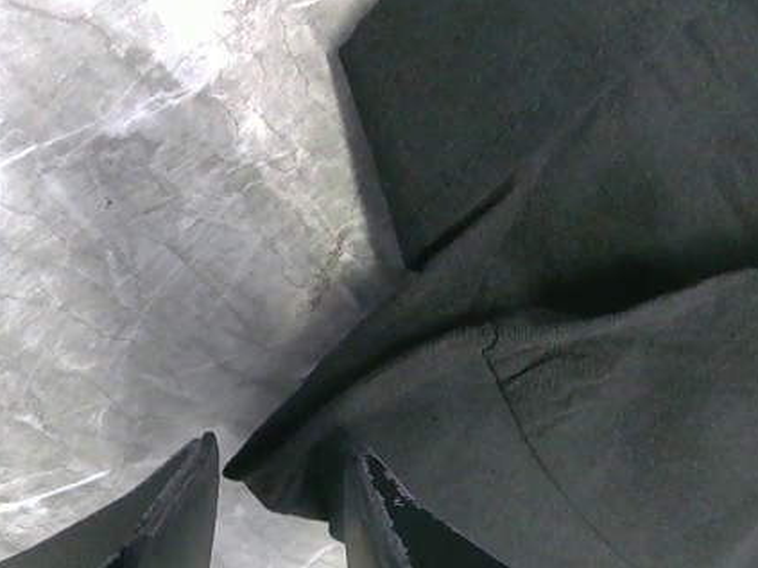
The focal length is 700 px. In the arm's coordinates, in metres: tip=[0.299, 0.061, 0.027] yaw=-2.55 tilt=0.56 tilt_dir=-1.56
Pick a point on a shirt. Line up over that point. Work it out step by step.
Shirt: pixel (671, 387)
Spot straight below the gripper: (261, 426)
Gap right in the picture ≈ 0.111 m
Gap up in the picture ≈ -0.003 m
Picture right, in the arm's axes = (cos(yaw), sin(yaw)) = (cos(-2.55), sin(-2.55)) = (-0.830, -0.558)
Picture up, in the arm's axes = (-sin(yaw), cos(yaw)) = (0.558, -0.830)
Move = gap right × picture right + gap up × picture up = 0.111 × (-0.830, -0.558) + (-0.003) × (0.558, -0.830) = (-0.094, -0.059) m
New position = tip + move = (0.299, 0.061) + (-0.094, -0.059) = (0.205, 0.002) m
Distance to move = √((-0.094)² + (-0.059)²) = 0.111 m
Lined up already (within 0.02 m)? 0.111 ≥ 0.02, so no
